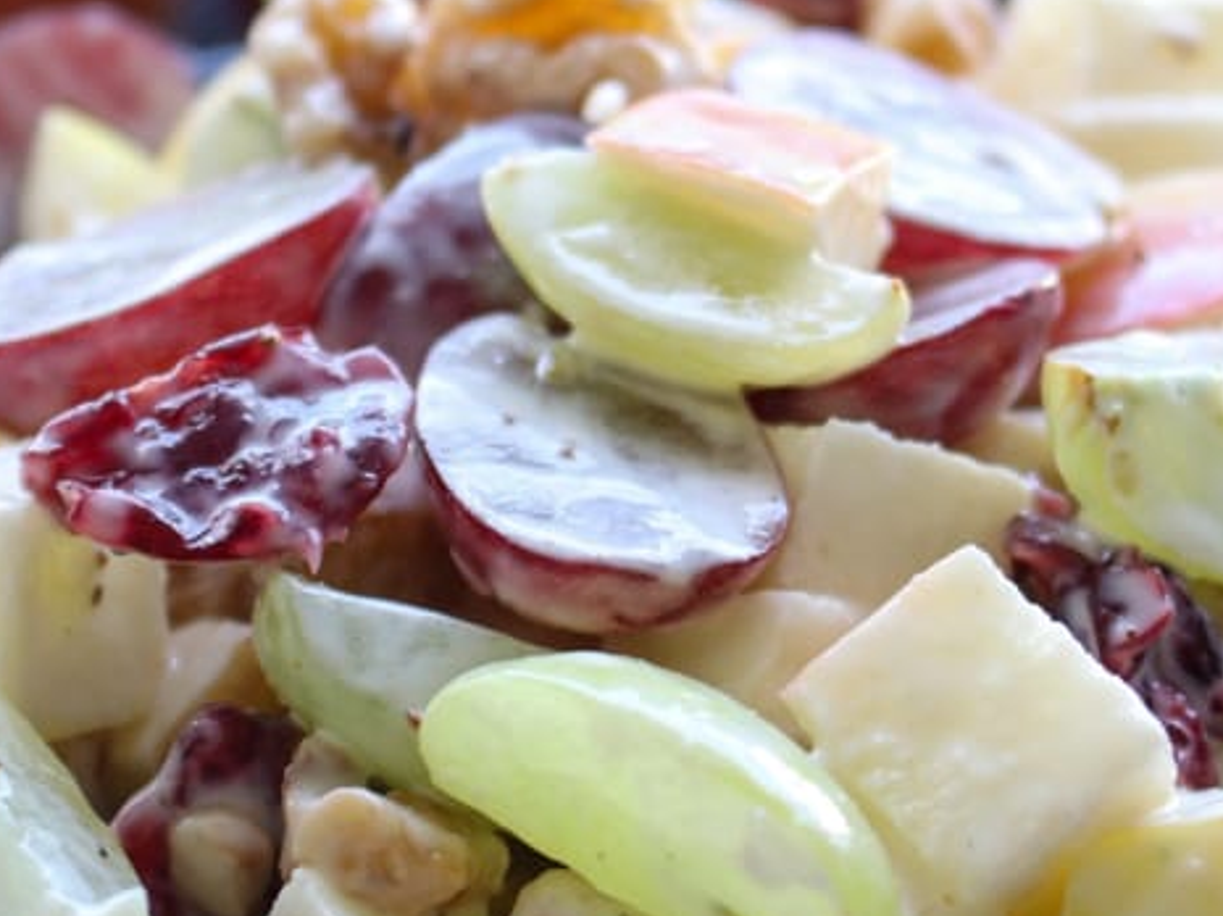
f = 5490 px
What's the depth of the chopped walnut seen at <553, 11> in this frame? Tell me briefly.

Maybe 28.2 centimetres.

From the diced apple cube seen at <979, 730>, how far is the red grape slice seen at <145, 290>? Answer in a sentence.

My estimate is 5.0 centimetres.

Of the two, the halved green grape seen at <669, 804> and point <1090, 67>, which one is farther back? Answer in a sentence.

Point <1090, 67> sits farther back.

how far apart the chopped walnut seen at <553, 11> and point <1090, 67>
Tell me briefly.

3.5 centimetres or so.

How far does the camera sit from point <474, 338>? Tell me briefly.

26.7 centimetres.

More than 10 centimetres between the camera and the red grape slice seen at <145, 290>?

Yes.

